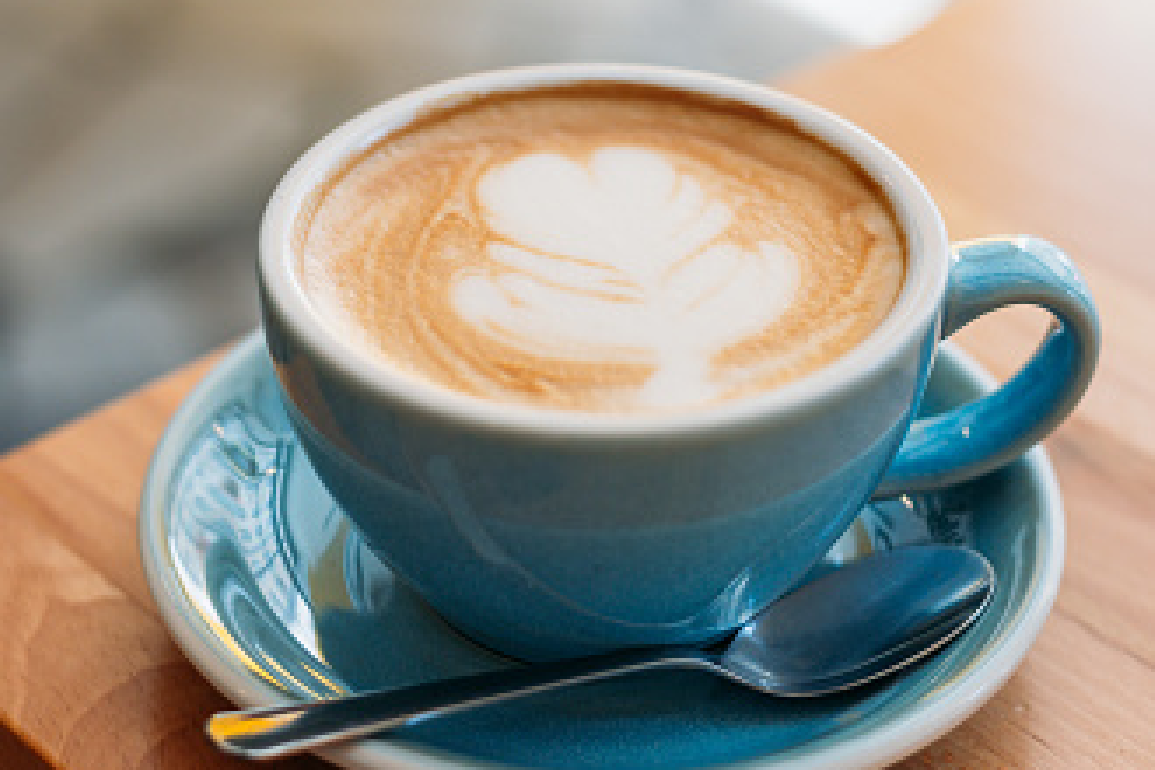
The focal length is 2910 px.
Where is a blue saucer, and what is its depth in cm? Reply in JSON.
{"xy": [575, 743], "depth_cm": 45.1}
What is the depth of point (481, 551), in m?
0.446
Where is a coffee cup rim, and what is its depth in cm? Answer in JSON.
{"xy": [596, 421], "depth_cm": 42.5}
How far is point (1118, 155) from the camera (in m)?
0.628
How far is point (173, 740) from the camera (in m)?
0.465
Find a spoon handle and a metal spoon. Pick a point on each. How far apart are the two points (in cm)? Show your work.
Spoon handle: at (421, 701), depth ≈ 43.9 cm
Metal spoon: at (761, 652), depth ≈ 46.4 cm
Difference in the image plane ≈ 5.4 cm
Depth difference = 46.4 - 43.9 = 2.5 cm
Total distance = sqrt(difference in the image plane^2 + depth difference^2) = sqrt(5.4^2 + 2.5^2) = 6.0 cm
